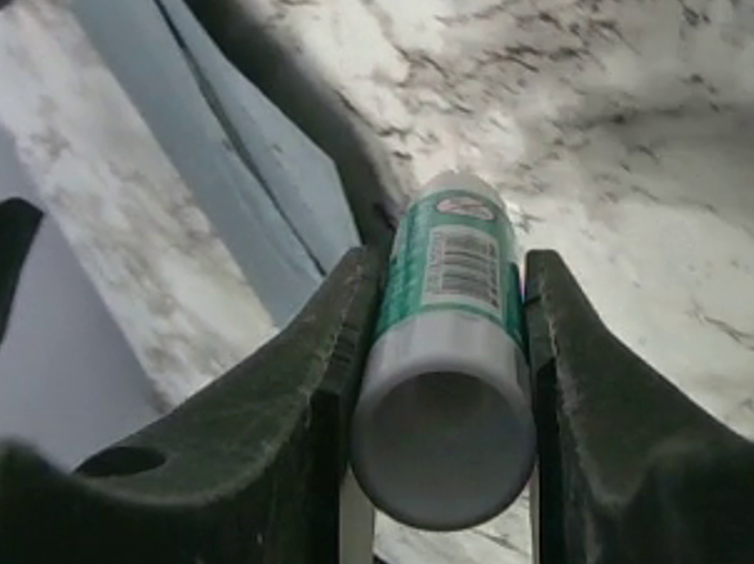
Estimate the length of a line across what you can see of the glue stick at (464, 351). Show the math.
Actual size ≈ 1.7 cm
Endpoints: (370, 351), (523, 351)
Size in the image = 523 − 370 = 153 px
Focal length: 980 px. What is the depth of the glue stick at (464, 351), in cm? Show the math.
Depth = focal length × actual size / size in the image = 980 × 1.7 / 153 = 10.9 cm
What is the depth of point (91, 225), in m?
0.60
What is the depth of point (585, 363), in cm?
9.8
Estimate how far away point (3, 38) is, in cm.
51.5
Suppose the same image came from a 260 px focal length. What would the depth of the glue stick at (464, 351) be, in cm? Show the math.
Depth = focal length × actual size / size in the image = 260 × 1.7 / 153 = 2.9 cm
